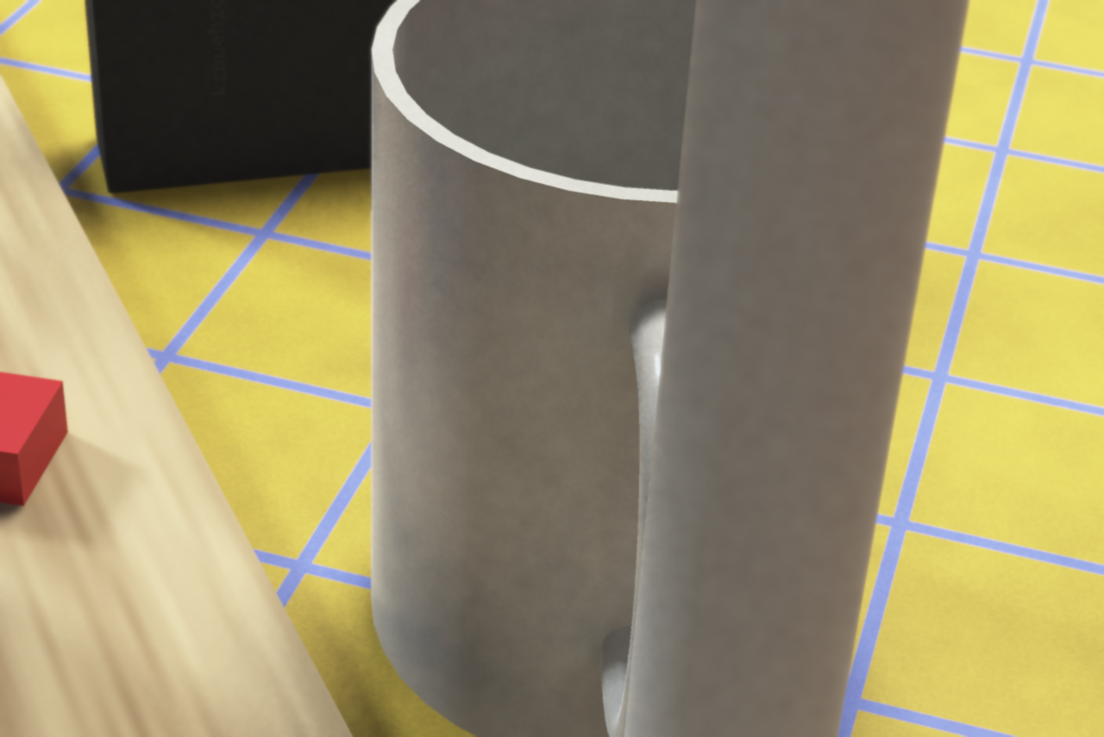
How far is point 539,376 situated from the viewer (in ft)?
0.990

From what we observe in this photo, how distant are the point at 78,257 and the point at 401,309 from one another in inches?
5.36

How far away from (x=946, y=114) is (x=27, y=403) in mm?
247

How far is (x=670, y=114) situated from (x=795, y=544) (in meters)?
0.197

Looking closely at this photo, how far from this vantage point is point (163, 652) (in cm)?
34.0

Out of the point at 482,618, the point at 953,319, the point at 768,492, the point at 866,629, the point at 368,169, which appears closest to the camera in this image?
the point at 768,492

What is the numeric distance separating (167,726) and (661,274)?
0.349ft

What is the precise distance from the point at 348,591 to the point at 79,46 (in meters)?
0.214

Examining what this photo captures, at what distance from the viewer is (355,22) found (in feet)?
1.537

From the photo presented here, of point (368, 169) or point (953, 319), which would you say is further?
point (368, 169)

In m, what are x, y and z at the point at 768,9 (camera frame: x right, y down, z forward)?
(0.015, -0.025, 0.148)

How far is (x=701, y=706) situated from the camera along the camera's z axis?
186mm

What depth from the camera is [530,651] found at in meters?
0.332

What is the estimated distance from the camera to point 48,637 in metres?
0.341

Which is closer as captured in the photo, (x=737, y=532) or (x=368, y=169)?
(x=737, y=532)

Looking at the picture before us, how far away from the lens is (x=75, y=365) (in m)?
0.401

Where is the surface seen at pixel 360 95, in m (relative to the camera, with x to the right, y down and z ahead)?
(-0.043, -0.061, 0.479)

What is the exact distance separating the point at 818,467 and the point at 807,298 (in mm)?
16

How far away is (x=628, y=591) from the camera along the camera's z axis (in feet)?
1.055

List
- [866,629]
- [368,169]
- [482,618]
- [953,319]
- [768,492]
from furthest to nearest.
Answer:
[368,169]
[953,319]
[866,629]
[482,618]
[768,492]

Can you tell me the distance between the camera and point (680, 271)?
0.547 ft

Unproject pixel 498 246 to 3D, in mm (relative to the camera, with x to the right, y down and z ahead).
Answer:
(-7, -17, 293)

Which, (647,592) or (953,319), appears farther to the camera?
(953,319)
